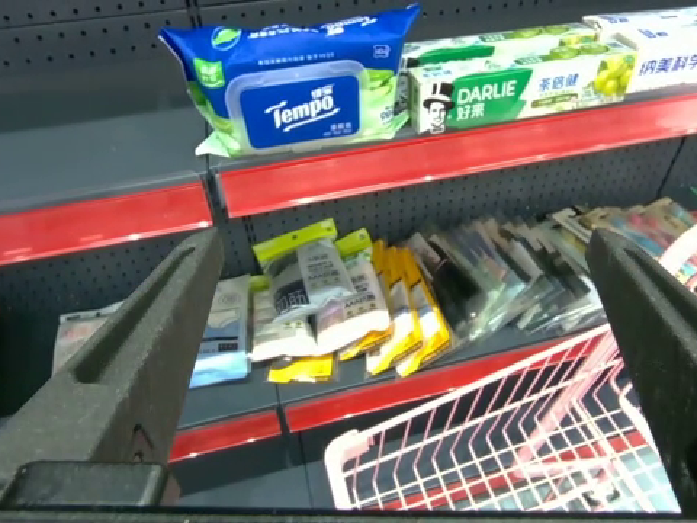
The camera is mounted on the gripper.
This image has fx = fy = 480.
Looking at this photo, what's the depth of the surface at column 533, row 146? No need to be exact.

461 millimetres

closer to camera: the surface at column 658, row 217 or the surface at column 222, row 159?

The surface at column 222, row 159

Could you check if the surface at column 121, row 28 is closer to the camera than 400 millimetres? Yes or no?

No

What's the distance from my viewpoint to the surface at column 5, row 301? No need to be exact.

828 millimetres

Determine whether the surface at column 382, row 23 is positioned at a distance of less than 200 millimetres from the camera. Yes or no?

No

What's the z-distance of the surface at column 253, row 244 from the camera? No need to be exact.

882 millimetres

